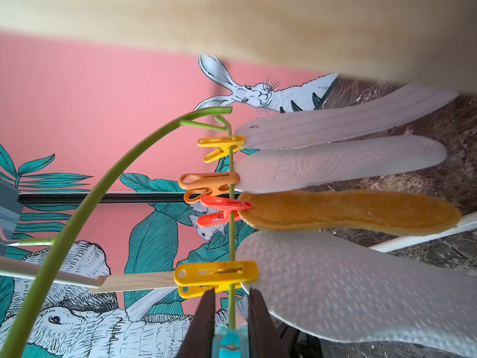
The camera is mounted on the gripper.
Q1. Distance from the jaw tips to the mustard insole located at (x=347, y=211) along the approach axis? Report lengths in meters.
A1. 0.088 m

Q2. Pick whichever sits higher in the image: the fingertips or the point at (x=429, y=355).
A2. the fingertips

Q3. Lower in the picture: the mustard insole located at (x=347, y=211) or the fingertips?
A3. the fingertips

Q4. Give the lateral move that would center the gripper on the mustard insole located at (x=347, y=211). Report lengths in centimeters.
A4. right by 10.5 cm

